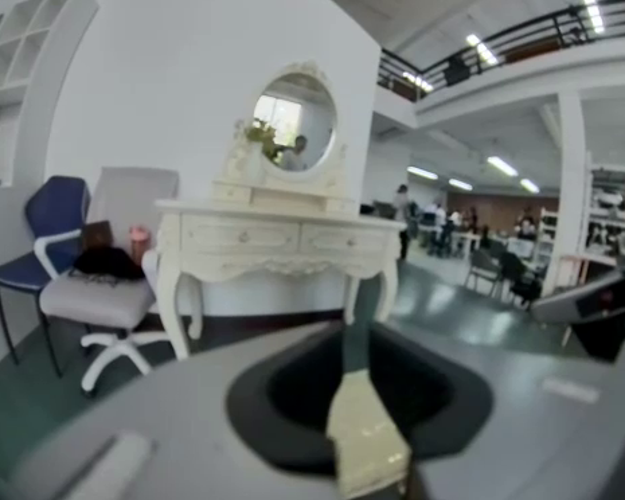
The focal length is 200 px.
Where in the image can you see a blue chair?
[42, 242]

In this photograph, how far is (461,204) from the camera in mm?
5182

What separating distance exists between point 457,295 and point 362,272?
180.7 centimetres

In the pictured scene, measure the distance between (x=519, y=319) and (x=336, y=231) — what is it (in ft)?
6.738

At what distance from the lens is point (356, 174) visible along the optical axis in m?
1.152

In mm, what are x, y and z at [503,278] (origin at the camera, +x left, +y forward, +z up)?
(-2491, 1988, -478)

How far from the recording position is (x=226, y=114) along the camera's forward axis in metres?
0.864

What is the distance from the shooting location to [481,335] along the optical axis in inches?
45.47

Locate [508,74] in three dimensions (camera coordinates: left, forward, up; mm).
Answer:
(-2153, 1093, 1964)

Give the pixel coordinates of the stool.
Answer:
(364,442)

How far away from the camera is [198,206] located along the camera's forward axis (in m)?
0.588

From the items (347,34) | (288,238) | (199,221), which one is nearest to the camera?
(199,221)

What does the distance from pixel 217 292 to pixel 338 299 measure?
2.434 ft

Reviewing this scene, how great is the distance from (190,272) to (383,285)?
0.793 meters

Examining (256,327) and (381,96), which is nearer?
(256,327)

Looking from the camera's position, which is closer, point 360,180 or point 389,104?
point 360,180

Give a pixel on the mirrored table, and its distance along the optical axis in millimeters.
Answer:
[277,242], 716 millimeters

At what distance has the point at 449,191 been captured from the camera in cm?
518.9

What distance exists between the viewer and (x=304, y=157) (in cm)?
104.8

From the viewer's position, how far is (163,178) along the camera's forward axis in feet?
2.834
